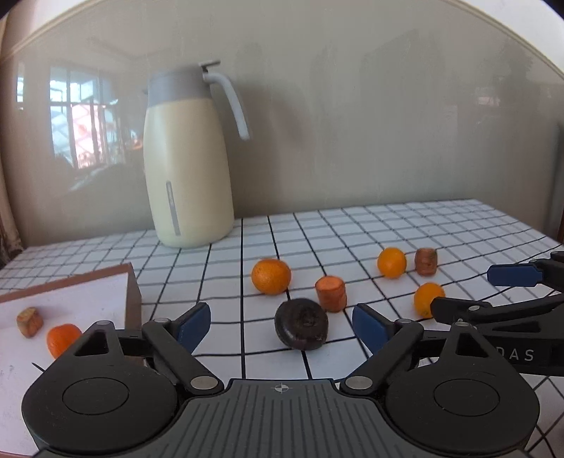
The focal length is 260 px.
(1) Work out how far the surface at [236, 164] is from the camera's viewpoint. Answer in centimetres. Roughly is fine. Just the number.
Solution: 47
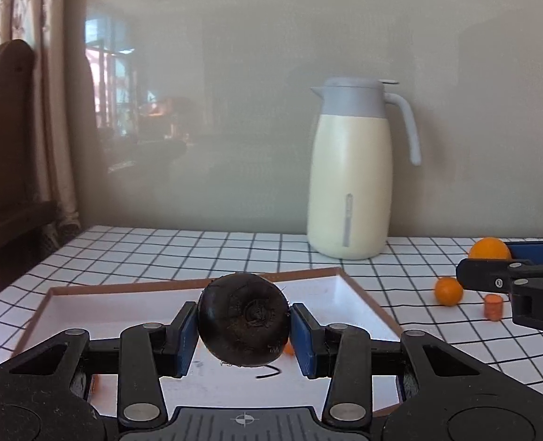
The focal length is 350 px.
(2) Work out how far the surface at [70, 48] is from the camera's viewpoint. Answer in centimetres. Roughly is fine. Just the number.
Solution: 59
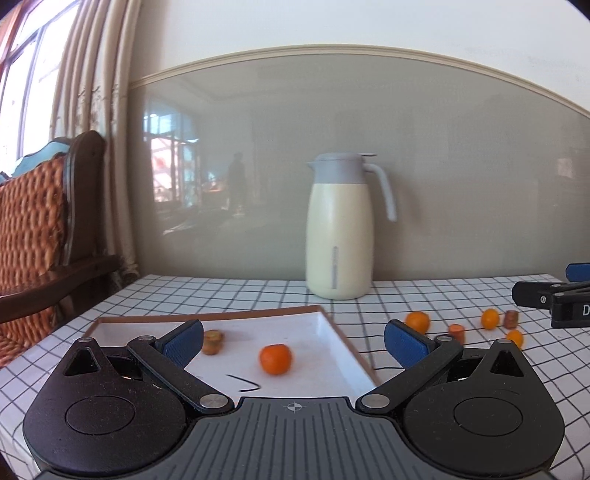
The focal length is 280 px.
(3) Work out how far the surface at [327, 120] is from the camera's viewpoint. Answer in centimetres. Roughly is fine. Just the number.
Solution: 57
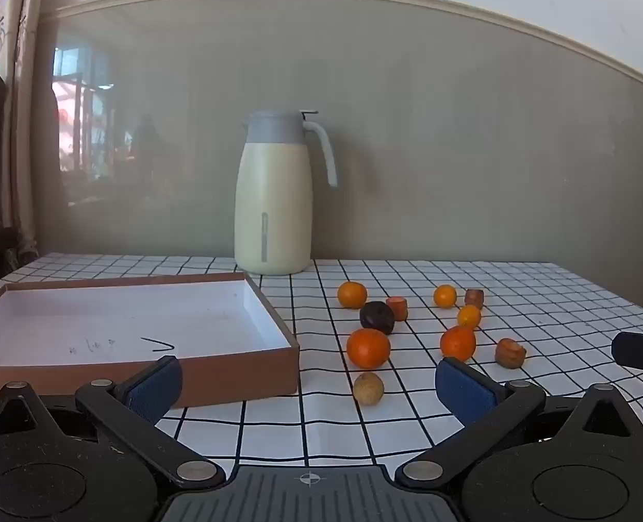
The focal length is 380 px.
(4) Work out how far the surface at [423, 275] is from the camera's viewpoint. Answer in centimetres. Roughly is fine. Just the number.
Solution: 67
